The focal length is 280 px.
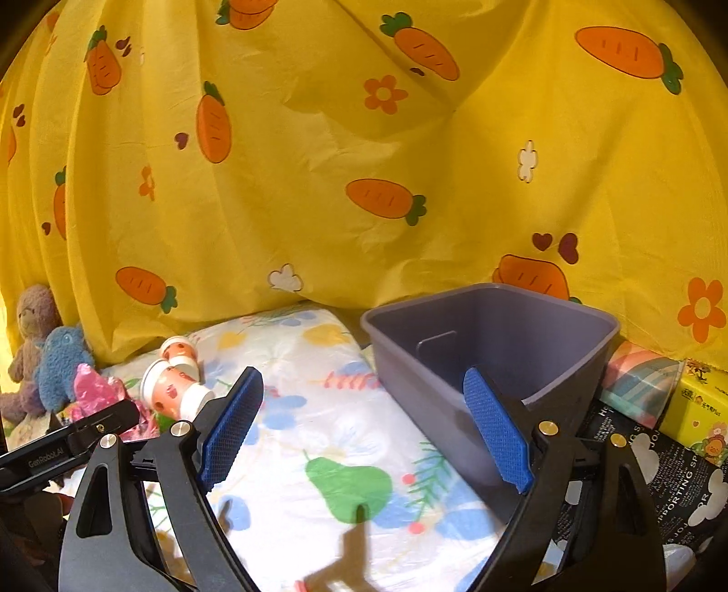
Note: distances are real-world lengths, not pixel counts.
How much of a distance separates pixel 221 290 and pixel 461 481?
50.0 centimetres

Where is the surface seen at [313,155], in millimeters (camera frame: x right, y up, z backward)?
(-97, 284, -506)

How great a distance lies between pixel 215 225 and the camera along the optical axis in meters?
0.419

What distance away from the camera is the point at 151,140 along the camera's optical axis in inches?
13.78

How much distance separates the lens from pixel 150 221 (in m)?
0.450

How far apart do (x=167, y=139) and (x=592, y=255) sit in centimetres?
71.6

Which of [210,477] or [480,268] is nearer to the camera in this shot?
[210,477]

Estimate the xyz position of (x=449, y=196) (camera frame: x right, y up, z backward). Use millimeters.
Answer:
(185, 215, -545)

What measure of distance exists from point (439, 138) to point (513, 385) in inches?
19.18

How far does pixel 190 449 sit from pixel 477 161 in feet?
1.901

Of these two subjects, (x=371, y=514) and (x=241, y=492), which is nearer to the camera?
(x=371, y=514)

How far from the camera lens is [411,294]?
1.959ft

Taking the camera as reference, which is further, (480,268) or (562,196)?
(480,268)

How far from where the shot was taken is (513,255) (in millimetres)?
432

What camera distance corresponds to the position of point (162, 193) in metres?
0.407

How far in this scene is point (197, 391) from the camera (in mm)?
270

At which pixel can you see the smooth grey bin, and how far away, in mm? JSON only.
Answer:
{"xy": [492, 328], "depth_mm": 398}

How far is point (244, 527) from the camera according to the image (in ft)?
0.514
